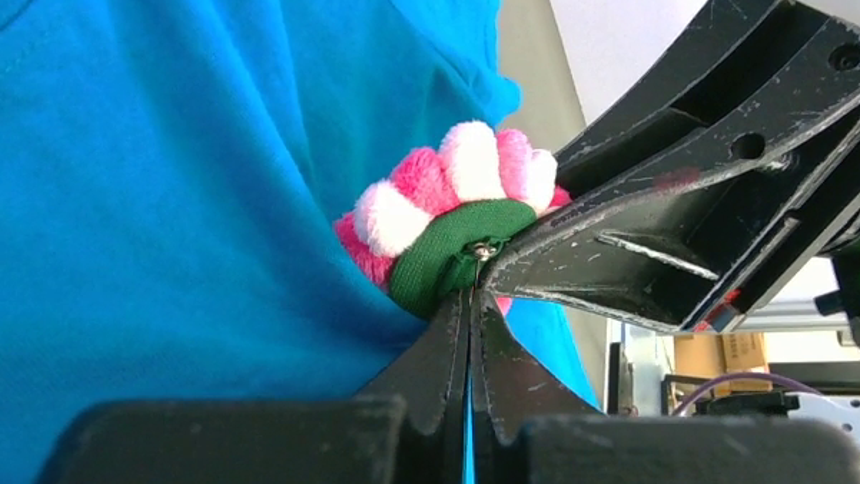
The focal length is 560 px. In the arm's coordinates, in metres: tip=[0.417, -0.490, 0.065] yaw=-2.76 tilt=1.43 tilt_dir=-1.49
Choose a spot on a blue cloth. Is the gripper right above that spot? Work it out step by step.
Blue cloth: pixel (223, 57)
Where the gripper would land: (349, 316)
Gap right in the picture ≈ -0.062 m
Gap up in the picture ≈ 0.047 m
Picture right, in the arm's axes = (cos(yaw), sin(yaw)) = (cos(-2.76), sin(-2.76)) = (-0.928, -0.372)
Picture up, in the arm's axes = (-sin(yaw), cos(yaw)) = (0.372, -0.928)
Move = gap right × picture right + gap up × picture up = -0.062 × (-0.928, -0.372) + 0.047 × (0.372, -0.928) = (0.075, -0.021) m
Target = tip + move = (0.417, -0.490) + (0.075, -0.021) = (0.492, -0.511) m
Length of the move = √(0.075² + (-0.021)²) = 0.078 m
Lined up (within 0.02 m)? 0.078 ≥ 0.02, so no
